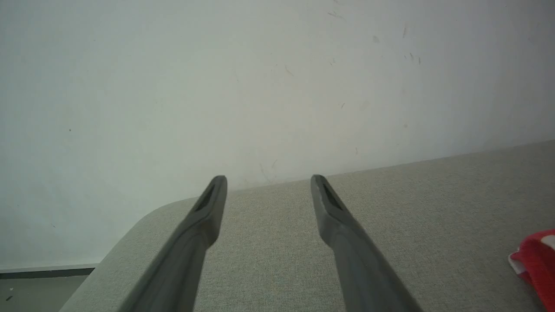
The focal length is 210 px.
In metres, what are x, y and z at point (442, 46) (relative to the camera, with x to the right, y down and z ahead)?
(0.382, -0.237, 0.473)

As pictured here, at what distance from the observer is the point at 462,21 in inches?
17.71

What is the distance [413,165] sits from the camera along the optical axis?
1.284 feet

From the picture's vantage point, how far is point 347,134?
570mm

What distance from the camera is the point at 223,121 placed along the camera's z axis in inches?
22.22

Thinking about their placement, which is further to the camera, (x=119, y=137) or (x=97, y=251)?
(x=97, y=251)

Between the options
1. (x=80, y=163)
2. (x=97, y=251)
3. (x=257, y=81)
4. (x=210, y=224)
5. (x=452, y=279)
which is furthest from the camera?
(x=97, y=251)

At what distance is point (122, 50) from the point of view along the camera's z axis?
49.4 centimetres

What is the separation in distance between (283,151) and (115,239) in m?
0.709

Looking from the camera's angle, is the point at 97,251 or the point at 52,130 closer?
the point at 52,130

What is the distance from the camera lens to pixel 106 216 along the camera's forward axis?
0.715 m

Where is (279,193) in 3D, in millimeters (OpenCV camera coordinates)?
(7, 86, 422)

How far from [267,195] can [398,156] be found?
401mm

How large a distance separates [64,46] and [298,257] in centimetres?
70.3

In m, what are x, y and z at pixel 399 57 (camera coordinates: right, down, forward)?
(0.285, -0.214, 0.487)

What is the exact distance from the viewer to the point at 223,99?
54.0 centimetres

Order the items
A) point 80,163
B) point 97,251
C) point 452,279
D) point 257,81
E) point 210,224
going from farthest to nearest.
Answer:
point 97,251, point 80,163, point 257,81, point 452,279, point 210,224

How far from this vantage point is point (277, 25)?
46.7cm

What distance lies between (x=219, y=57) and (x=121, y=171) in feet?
1.510

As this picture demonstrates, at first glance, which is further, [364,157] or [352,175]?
[364,157]

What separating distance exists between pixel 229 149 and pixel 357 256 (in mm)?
559

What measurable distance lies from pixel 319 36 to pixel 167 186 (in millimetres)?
600

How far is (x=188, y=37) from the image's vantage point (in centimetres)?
48.1
